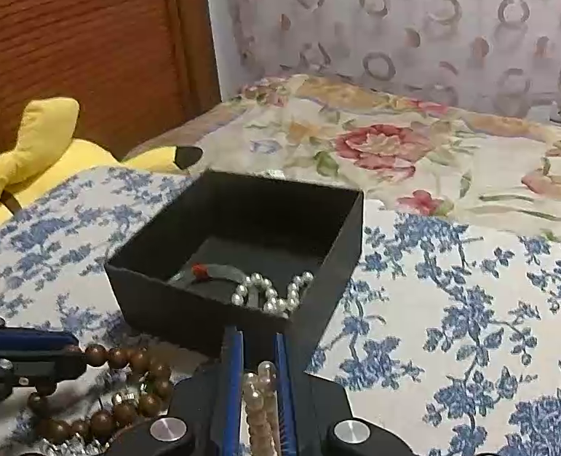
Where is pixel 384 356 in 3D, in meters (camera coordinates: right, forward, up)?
(0.063, 0.256, -0.077)

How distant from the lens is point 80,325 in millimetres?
297

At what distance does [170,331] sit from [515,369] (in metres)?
0.21

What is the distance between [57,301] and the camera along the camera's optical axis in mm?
320

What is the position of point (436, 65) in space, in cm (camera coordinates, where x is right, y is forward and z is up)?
(73.3, 190.6, 75.1)

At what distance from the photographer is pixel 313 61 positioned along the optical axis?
2.16m

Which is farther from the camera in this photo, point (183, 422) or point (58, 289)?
point (58, 289)

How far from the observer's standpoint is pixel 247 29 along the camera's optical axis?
2.22m

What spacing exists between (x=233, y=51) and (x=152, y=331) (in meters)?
2.29

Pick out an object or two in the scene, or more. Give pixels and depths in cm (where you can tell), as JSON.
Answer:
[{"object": "black box", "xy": [320, 251]}, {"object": "white cloth", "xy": [516, 324], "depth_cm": 26.1}, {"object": "yellow plush toy", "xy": [44, 156], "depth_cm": 68.1}]

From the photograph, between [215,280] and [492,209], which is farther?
[492,209]

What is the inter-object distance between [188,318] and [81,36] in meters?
1.01

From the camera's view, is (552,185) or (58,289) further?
(552,185)

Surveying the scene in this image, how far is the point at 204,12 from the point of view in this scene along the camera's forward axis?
202.9 cm

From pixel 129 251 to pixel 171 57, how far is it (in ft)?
3.94

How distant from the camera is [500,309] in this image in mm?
273

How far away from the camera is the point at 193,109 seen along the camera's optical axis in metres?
1.47

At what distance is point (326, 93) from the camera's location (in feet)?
4.66
